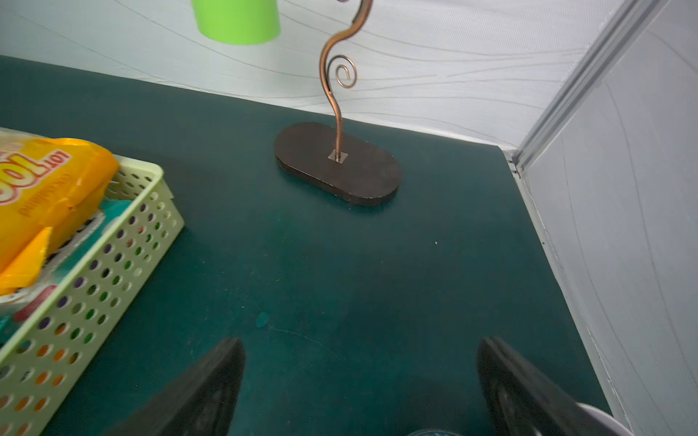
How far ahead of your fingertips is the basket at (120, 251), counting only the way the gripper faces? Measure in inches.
4.9 inches.
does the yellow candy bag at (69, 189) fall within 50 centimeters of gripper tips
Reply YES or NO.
YES.
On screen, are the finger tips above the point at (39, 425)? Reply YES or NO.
YES.
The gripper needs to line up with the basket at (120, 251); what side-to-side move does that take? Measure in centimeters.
Left: 22.6 centimeters.
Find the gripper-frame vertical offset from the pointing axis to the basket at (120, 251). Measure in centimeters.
Down: 4.6 centimeters.
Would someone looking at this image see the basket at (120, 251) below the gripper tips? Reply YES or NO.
NO.
